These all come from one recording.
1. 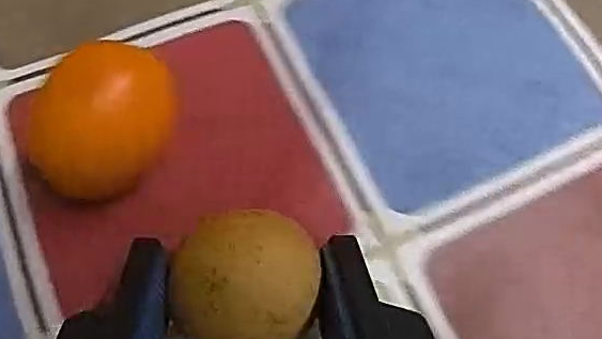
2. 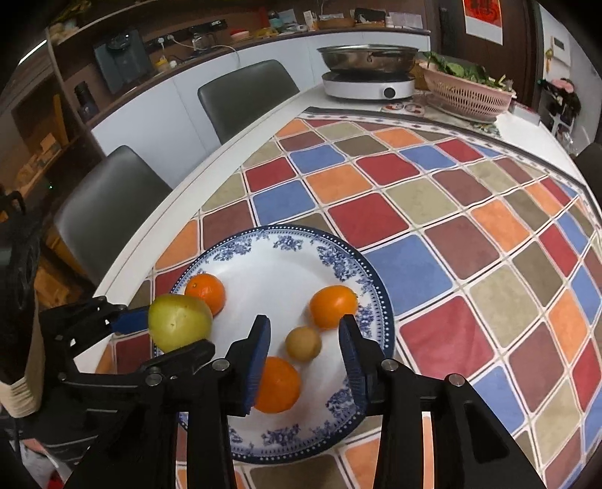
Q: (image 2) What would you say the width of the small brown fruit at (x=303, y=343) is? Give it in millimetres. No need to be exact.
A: 26 mm wide.
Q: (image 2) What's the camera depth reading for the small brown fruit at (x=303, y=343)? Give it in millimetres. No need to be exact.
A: Approximately 152 mm.
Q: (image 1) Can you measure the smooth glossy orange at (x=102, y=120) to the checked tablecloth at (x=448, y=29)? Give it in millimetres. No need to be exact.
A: They're about 91 mm apart.
